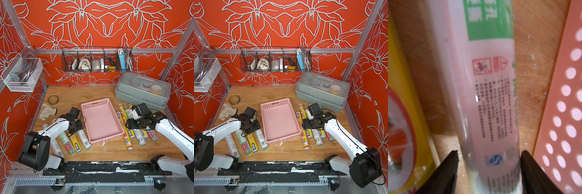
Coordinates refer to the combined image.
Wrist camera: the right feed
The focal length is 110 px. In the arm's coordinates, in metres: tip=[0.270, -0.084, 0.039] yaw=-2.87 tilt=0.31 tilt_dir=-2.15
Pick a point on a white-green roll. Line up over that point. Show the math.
White-green roll: at (490, 84)
Spot straight below the gripper: (487, 155)
Offset right in the image: about -0.002 m
Offset up in the image: about 0.063 m
Image right, in the arm's axes = (cos(yaw), sin(yaw)) = (cos(-2.87), sin(-2.87)) = (-0.963, -0.268)
Image up, in the arm's axes = (-sin(yaw), cos(yaw)) = (0.268, -0.963)
Move = offset right * image right + offset up * image up = -0.002 * (-0.963, -0.268) + 0.063 * (0.268, -0.963) = (0.019, -0.060) m
New position = tip + move = (0.270, -0.084) + (0.019, -0.060) = (0.289, -0.144) m
Length of the move = sqrt(0.019^2 + (-0.060)^2) = 0.063 m
Lined up already (within 0.02 m)? 0.063 >= 0.02, so no
